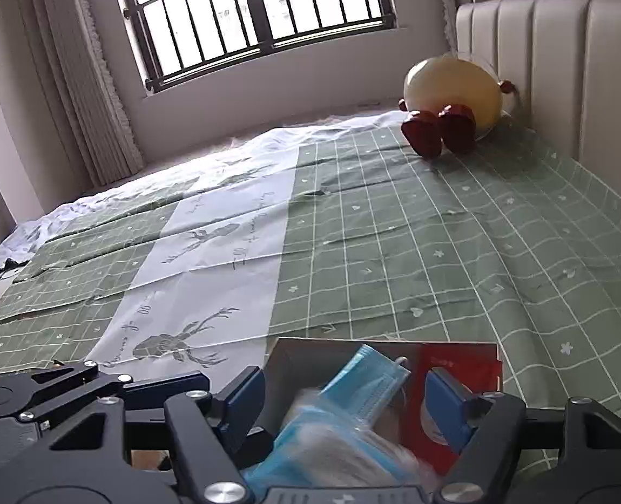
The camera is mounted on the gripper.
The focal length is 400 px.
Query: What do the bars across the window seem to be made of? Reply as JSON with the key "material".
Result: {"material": "metal"}
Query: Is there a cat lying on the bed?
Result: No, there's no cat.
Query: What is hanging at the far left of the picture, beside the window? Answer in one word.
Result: Curtain
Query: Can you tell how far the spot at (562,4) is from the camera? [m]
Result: Approx. 0.481m
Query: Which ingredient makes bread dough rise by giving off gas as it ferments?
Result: Yeast
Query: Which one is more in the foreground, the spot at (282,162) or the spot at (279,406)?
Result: The spot at (279,406)
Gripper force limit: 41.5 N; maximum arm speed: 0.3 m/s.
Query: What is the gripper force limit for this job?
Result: The gripper force limit is 41.5 N.
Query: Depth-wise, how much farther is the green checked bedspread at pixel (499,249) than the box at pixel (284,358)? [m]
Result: Approx. 0.130m
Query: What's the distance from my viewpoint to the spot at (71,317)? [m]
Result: Approx. 0.647m
